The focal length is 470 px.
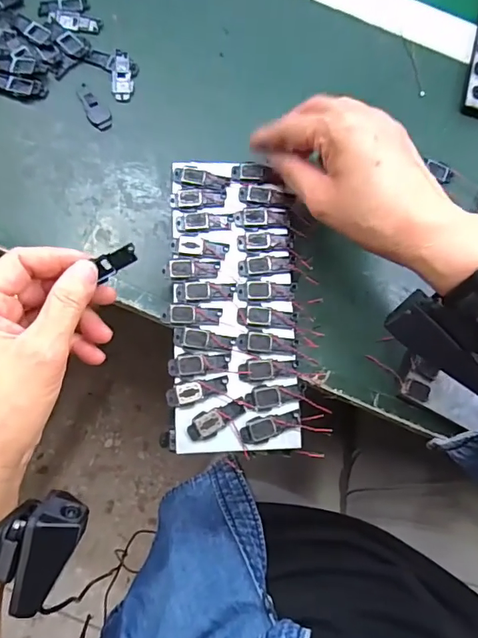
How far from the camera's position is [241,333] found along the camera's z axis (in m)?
0.32

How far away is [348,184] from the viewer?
26.7cm

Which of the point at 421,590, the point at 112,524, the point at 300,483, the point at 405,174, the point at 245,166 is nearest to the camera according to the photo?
the point at 405,174

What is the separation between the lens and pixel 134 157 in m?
0.36

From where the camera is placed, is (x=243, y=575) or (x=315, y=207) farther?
(x=243, y=575)

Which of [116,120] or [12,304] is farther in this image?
[116,120]

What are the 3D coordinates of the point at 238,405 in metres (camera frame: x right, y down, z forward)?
(-0.001, 0.056, 0.308)

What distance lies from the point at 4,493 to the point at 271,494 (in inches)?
9.85

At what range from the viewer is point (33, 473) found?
0.96 metres

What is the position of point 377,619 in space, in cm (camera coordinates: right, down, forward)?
(10.6, 22.9, 36.2)

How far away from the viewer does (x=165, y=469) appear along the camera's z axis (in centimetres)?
99.0

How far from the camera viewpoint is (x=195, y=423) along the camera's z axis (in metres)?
0.30

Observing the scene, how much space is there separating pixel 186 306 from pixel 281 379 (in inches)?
3.13

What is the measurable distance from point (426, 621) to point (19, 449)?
1.061 ft

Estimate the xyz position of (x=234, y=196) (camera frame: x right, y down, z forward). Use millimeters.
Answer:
(-3, -88, 339)

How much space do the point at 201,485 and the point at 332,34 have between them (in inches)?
16.68

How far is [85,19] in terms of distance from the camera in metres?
0.38

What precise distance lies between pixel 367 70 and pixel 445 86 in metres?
0.06

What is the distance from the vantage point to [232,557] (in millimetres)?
374

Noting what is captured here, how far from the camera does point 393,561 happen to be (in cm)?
40.3

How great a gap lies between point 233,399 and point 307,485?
197 millimetres

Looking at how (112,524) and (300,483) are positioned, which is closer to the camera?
(300,483)

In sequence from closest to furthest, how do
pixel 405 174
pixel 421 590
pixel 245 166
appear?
pixel 405 174, pixel 245 166, pixel 421 590
